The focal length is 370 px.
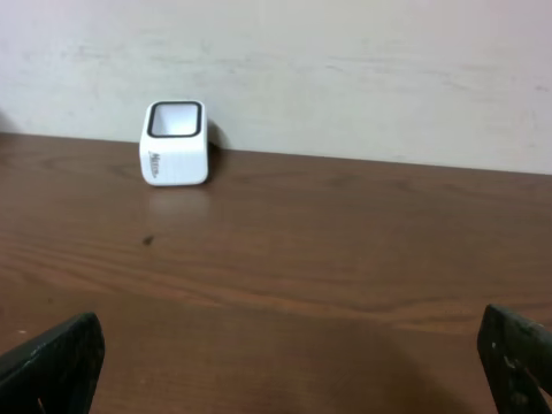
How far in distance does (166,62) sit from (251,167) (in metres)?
0.206

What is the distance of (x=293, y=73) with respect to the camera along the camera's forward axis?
54.4cm

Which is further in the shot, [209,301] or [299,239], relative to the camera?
[299,239]

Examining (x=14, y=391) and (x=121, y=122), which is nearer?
(x=14, y=391)

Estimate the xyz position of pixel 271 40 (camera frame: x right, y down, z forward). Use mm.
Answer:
(-5, -236, 527)

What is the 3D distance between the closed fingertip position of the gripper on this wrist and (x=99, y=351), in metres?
0.047

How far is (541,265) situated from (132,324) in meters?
0.395

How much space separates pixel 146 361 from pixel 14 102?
590 mm

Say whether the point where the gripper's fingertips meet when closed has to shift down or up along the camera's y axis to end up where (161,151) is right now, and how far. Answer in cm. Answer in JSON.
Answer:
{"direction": "up", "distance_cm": 10.6}

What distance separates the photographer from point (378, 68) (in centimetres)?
52.2

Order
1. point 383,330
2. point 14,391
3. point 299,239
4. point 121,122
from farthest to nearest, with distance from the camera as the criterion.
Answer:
point 121,122
point 299,239
point 383,330
point 14,391

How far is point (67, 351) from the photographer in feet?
0.267

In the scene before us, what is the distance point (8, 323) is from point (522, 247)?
499 mm

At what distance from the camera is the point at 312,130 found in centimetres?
58.4

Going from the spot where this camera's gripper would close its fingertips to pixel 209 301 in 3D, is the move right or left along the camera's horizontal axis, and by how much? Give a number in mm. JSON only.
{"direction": "left", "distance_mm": 60}

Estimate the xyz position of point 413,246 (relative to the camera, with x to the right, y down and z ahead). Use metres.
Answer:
(0.149, 0.043, 0.400)

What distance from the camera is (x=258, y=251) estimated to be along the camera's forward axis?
39.0cm

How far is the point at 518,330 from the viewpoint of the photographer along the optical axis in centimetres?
7.9

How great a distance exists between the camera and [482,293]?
0.338 meters

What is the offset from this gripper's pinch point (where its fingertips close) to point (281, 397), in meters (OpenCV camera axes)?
(0.002, 0.095, 0.158)

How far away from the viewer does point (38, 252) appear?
1.268 ft

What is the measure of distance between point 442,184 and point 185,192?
1.169 ft

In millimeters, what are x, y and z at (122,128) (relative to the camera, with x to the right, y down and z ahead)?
(-260, -134, 636)

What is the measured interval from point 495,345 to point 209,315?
0.850 feet

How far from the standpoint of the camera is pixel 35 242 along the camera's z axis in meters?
0.402

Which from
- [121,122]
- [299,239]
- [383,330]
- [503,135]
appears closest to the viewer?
[383,330]

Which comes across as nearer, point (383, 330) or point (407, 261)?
point (383, 330)
